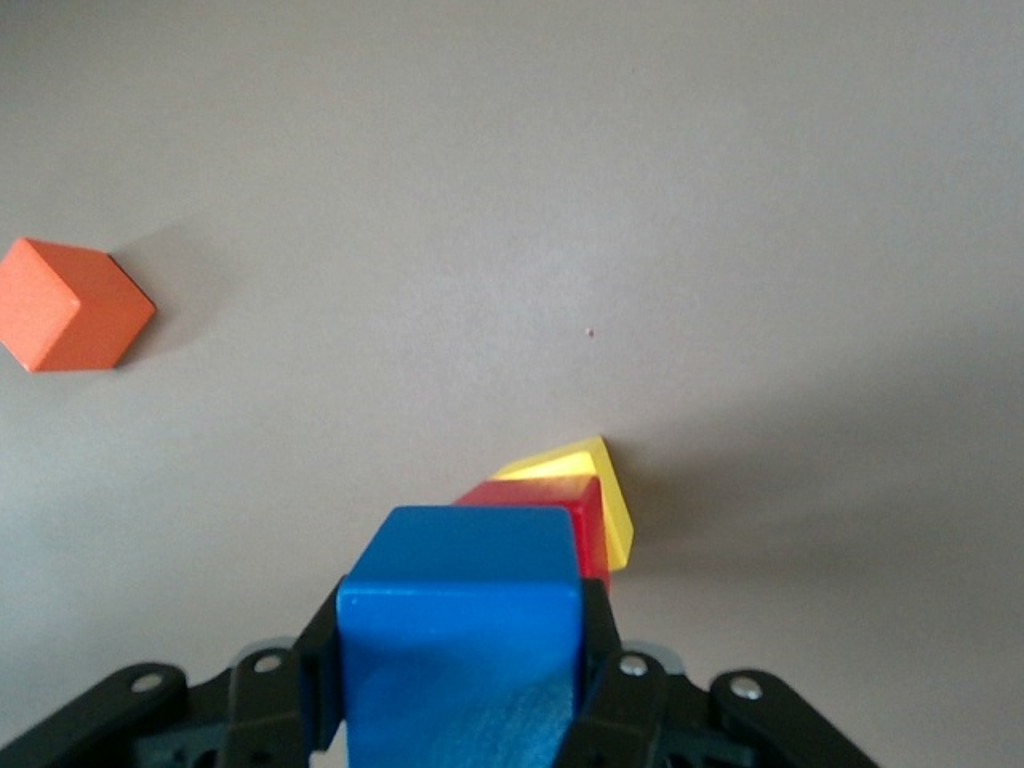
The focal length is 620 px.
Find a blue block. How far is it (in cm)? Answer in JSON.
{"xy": [460, 604], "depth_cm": 12.6}
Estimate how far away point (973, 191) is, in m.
0.25
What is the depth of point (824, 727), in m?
0.10
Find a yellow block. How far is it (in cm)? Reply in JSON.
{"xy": [584, 456], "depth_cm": 26.3}
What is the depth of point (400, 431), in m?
0.32
